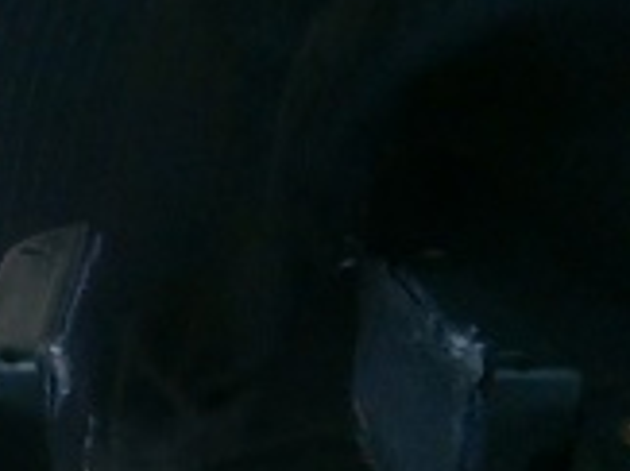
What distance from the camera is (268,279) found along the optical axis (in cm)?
18.0

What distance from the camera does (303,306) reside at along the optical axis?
182 mm

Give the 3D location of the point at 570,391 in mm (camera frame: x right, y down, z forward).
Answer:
(22, 14, 81)

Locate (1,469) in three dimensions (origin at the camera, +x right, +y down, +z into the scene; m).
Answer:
(-0.029, 0.022, 0.073)

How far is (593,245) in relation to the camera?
0.625 feet

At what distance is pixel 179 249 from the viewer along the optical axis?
0.600ft

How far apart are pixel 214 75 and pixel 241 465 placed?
0.088 m

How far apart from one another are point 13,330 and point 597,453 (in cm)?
5.3

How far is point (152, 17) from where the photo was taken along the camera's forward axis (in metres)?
0.178

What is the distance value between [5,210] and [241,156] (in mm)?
54

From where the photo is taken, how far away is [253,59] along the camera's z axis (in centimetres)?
17.8

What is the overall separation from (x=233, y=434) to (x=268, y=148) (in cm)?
6.4

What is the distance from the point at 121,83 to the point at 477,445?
0.125 meters

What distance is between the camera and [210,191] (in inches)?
7.15

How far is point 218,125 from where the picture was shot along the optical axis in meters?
0.180

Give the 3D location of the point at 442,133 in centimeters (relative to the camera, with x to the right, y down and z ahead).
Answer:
(2.5, -2.1, 18.2)

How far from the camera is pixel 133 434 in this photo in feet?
0.605
